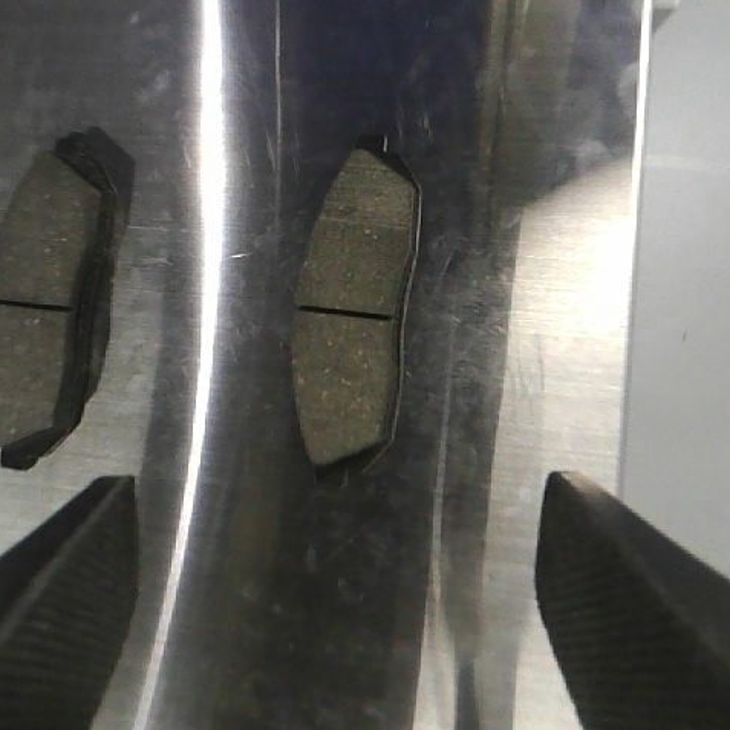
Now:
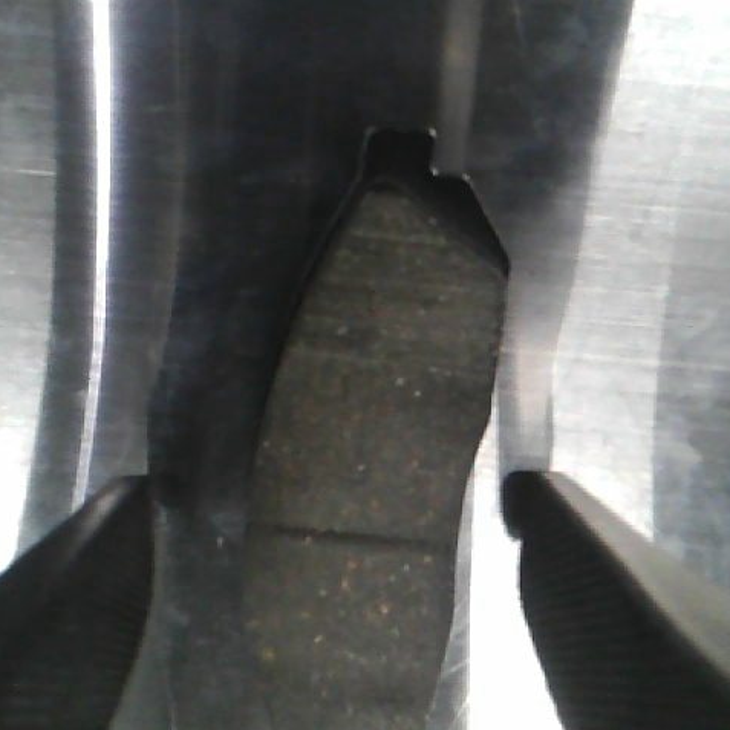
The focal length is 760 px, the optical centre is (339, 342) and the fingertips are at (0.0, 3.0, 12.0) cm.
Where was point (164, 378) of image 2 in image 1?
[261, 256]
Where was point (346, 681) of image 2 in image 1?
[340, 396]
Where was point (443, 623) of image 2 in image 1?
[389, 358]
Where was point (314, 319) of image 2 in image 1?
[329, 203]
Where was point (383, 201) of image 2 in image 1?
[360, 152]
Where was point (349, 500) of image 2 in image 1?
[343, 292]
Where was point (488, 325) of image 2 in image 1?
[405, 204]
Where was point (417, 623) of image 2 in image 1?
[376, 360]
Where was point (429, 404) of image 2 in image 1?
[380, 242]
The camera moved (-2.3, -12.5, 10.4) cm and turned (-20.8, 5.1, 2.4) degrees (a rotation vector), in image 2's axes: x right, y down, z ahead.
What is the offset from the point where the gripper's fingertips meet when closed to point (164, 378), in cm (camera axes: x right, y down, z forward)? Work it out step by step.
Match in image 1: (261, 256)
Lens distortion: small
Without the rotation = (261, 256) rotated by (20.8, -5.1, -2.4) degrees = (167, -48)
Parallax in y = -48 − 378 = -426 px
Pixels from centre = -48 − 342 = -390 px
Depth = (focal length × move down − pixels from centre × move ahead) / parallax = (760 × (-12.5) − (-390) × 10.4) / (-426) = (-9500 − (-4056)) / (-426) = -5444 / (-426) = 12.8 cm
Right of the camera = (x − centre x) × depth / focal length = (164 − 339) × 12.8 / 760 = -2.9 cm
Down from the camera = (y − centre y) × depth / focal length = (378 − 342) × 12.8 / 760 = 0.6 cm
From the fingertips = (right, down, depth) − fingertips = (-2.9, 0.6, 12.8) − (0.0, 3.0, 12.0) = (-2.9, -2.4, 0.8) cm
Would the fingertips close on that exact spot? no
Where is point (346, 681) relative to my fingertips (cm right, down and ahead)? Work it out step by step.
Match in image 1: (340, 396)
Lens distortion: small
Without the rotation = (340, 396) rotated by (20.8, -5.1, -2.4) degrees = (266, 114)
Parallax in y = 114 − 681 = -567 px
Pixels from centre = 114 − 342 = -228 px
Depth = (focal length × move down − pixels from centre × move ahead) / parallax = (760 × (-12.5) − (-228) × 10.4) / (-567) = (-9500 − (-2371.2)) / (-567) = -7128.8 / (-567) = 12.6 cm
Right of the camera = (x − centre x) × depth / focal length = (346 − 339) × 12.6 / 760 = 0.1 cm
Down from the camera = (y − centre y) × depth / focal length = (681 − 342) × 12.6 / 760 = 5.6 cm
From the fingertips = (right, down, depth) − fingertips = (0.1, 5.6, 12.6) − (0.0, 3.0, 12.0) = (0.1, 2.6, 0.6) cm
Would the fingertips close on that exact spot? no
